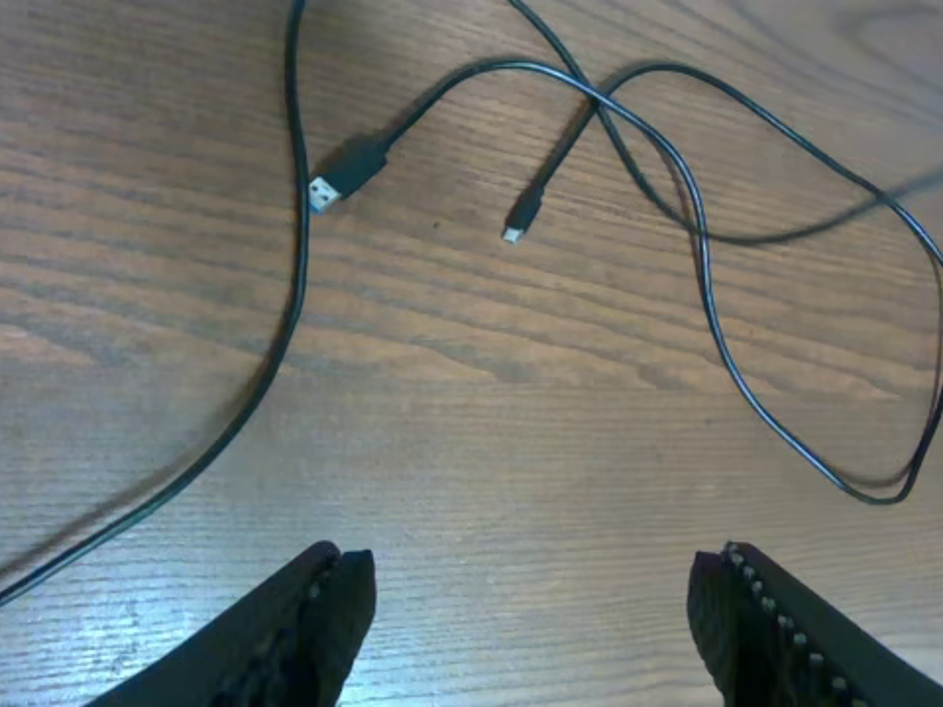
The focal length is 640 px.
(1) Using only one horizontal arrow key, which one, left or right, walks a crosshair from the USB plug at pixel (344, 179) onto the small plug at pixel (515, 228)?
Solution: right
(2) Suppose a caption reads 'the small plug at pixel (515, 228) appears on the right side of the USB plug at pixel (344, 179)'. Is the caption in error?
Solution: no
